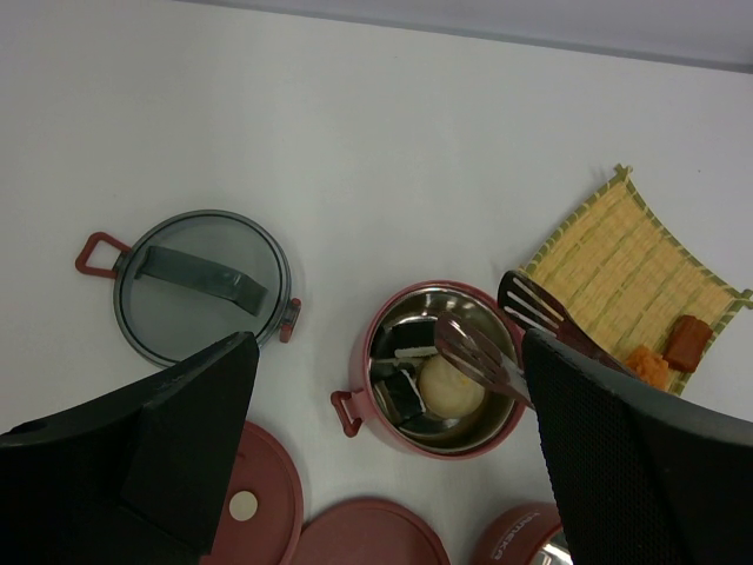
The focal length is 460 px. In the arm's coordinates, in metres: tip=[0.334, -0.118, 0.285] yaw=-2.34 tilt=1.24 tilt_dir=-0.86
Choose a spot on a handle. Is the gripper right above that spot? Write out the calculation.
Handle: at (108, 273)
Going straight down, the gripper lands at: (309, 412)
Offset right in the image ≈ -0.176 m
Offset up in the image ≈ 0.108 m
Image right, in the arm's axes = (cos(yaw), sin(yaw)) = (cos(-2.34), sin(-2.34)) = (-0.696, -0.718)
Image up, in the arm's axes = (-sin(yaw), cos(yaw)) = (0.718, -0.696)
Move = offset right × image right + offset up × image up = -0.176 × (-0.696, -0.718) + 0.108 × (0.718, -0.696) = (0.200, 0.051) m
New position = tip + move = (0.334, -0.118) + (0.200, 0.051) = (0.534, -0.067) m
Length of the move = √(0.200² + 0.051²) = 0.206 m
Lined up (within 0.02 m)? 0.206 ≥ 0.02, so no
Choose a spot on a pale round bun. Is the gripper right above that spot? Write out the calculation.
Pale round bun: at (451, 394)
Going straight down, the gripper lands at: (309, 412)
Offset right in the image ≈ 0.116 m
Offset up in the image ≈ 0.014 m
Image right, in the arm's axes = (cos(yaw), sin(yaw)) = (cos(-2.34), sin(-2.34)) = (-0.696, -0.718)
Image up, in the arm's axes = (-sin(yaw), cos(yaw)) = (0.718, -0.696)
Move = offset right × image right + offset up × image up = 0.116 × (-0.696, -0.718) + 0.014 × (0.718, -0.696) = (-0.071, -0.093) m
New position = tip + move = (0.334, -0.118) + (-0.071, -0.093) = (0.263, -0.211) m
Length of the move = √((-0.071)² + (-0.093)²) = 0.117 m
Lined up (within 0.02 m)? 0.117 ≥ 0.02, so no
